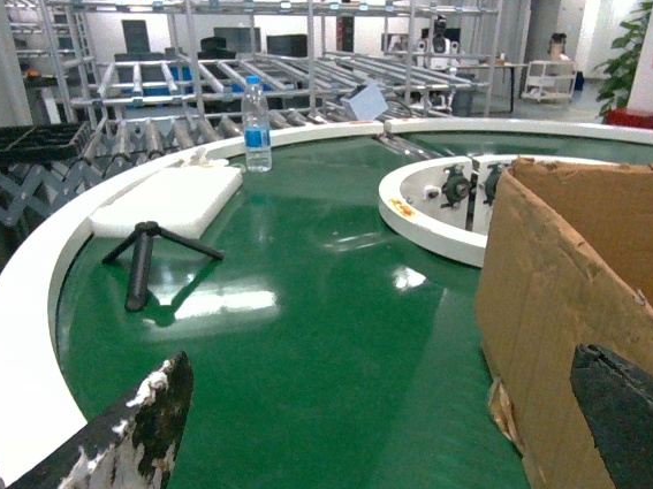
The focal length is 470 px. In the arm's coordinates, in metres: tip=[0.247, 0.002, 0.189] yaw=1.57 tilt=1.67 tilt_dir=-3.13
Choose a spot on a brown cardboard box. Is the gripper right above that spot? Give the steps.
Brown cardboard box: pixel (621, 254)
Where the gripper would land: below the picture
Offset right in the picture: about 0.261 m
Offset up in the picture: about 0.335 m
Picture right, in the arm's axes = (cos(yaw), sin(yaw)) = (cos(1.57), sin(1.57)) = (0.001, 1.000)
Picture up, in the arm's axes = (-sin(yaw), cos(yaw)) = (-1.000, 0.001)
Move = offset right * picture right + offset up * picture up = 0.261 * (0.001, 1.000) + 0.335 * (-1.000, 0.001) = (-0.335, 0.261) m
New position = tip + move = (0.247, 0.002) + (-0.335, 0.261) = (-0.088, 0.263) m
Length of the move = sqrt((-0.335)^2 + 0.261^2) = 0.425 m
Lined up (within 0.02 m)? 0.425 >= 0.02, so no
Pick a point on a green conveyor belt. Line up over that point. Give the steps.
Green conveyor belt: pixel (329, 338)
Where the gripper would land: below the picture
Offset right in the picture: about -0.027 m
Offset up in the picture: about 0.361 m
Picture right, in the arm's axes = (cos(yaw), sin(yaw)) = (cos(1.57), sin(1.57)) = (0.001, 1.000)
Picture up, in the arm's axes = (-sin(yaw), cos(yaw)) = (-1.000, 0.001)
Move = offset right * picture right + offset up * picture up = -0.027 * (0.001, 1.000) + 0.361 * (-1.000, 0.001) = (-0.361, -0.027) m
New position = tip + move = (0.247, 0.002) + (-0.361, -0.027) = (-0.114, -0.025) m
Length of the move = sqrt((-0.361)^2 + (-0.027)^2) = 0.362 m
Already lined up (within 0.02 m)? 0.362 >= 0.02, so no
